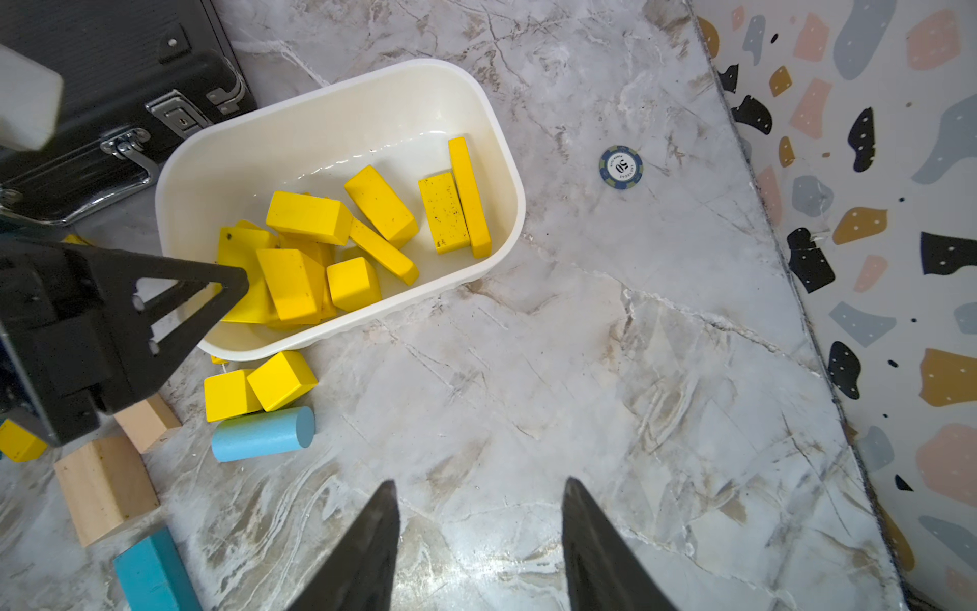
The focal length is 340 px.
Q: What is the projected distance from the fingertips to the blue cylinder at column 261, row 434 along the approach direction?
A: 11.7 cm
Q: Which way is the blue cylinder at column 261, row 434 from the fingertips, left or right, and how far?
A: 16.0 cm left
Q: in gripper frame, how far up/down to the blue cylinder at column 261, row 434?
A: 10.0 cm down
